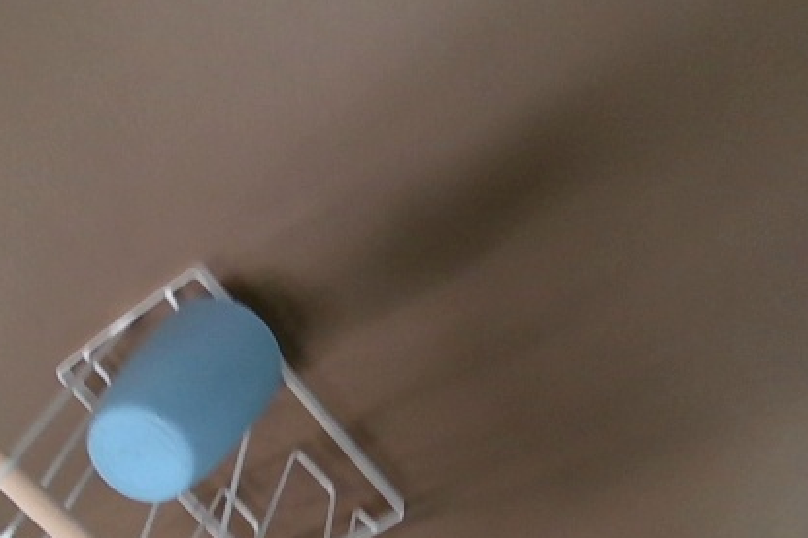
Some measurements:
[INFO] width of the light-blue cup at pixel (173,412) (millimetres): 67
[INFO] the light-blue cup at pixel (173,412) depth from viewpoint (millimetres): 343
